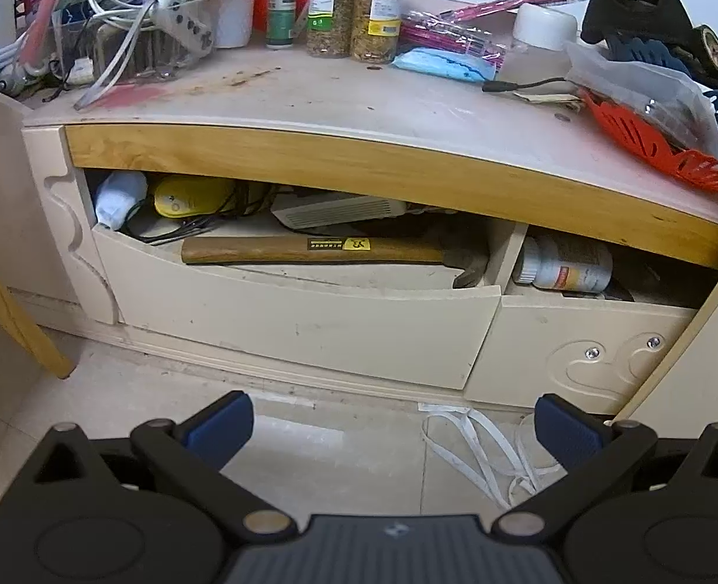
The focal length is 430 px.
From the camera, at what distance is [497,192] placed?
317 mm

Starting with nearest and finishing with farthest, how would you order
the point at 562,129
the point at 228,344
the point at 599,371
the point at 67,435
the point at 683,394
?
the point at 67,435 → the point at 683,394 → the point at 562,129 → the point at 599,371 → the point at 228,344

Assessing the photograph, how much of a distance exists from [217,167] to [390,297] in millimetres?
198

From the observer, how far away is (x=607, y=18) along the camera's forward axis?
12.37 inches

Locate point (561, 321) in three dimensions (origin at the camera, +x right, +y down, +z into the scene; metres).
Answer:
(0.189, 0.028, 0.376)

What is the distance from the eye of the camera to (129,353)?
57.3cm

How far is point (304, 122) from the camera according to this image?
31.0cm

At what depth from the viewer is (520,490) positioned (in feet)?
1.49

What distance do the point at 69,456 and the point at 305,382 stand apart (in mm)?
480

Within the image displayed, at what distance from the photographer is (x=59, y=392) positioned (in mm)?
508

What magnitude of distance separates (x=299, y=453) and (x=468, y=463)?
0.20 meters

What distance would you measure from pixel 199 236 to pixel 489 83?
1.188 ft

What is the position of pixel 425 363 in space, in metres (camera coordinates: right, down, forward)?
(0.072, 0.078, 0.464)

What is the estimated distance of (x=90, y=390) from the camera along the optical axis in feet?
1.70

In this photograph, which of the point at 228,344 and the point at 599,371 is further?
the point at 228,344

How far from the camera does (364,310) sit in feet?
1.40

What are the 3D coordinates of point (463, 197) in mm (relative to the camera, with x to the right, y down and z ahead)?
(81, -74, 325)

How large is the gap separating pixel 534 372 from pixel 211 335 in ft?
1.21

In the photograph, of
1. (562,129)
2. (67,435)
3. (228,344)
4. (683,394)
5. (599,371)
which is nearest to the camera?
(67,435)

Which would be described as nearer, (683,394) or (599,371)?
(683,394)

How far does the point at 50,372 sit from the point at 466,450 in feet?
1.98

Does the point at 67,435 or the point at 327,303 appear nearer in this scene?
the point at 67,435

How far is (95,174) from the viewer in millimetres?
411
